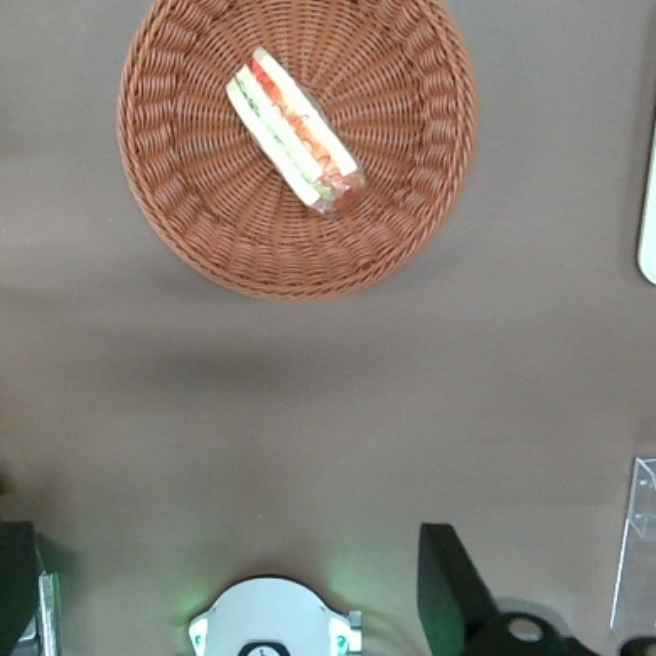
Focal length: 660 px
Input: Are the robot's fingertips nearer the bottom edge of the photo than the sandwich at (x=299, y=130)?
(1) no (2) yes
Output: (2) yes
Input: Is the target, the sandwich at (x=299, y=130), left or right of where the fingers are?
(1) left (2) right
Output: (2) right
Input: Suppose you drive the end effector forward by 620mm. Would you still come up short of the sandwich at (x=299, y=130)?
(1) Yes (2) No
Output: (2) No
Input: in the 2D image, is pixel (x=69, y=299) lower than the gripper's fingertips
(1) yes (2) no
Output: (2) no
